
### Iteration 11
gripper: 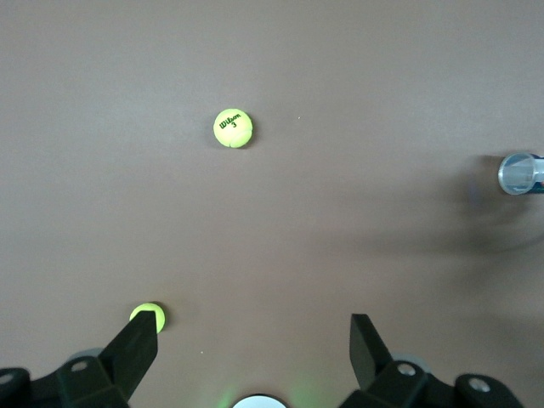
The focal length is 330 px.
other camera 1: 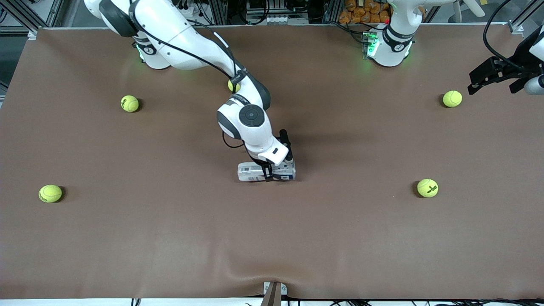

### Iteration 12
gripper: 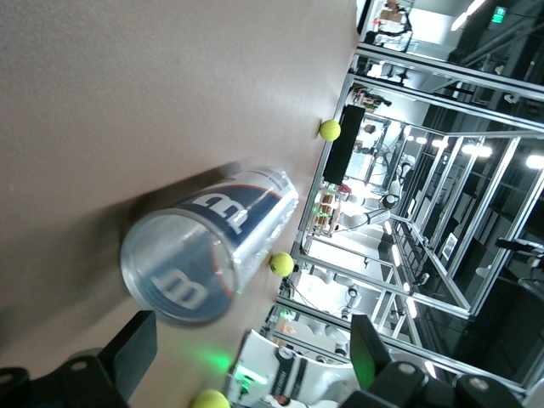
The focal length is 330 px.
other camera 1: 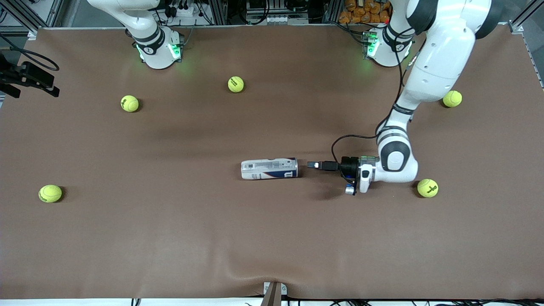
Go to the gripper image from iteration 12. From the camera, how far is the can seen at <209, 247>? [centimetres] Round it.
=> 24
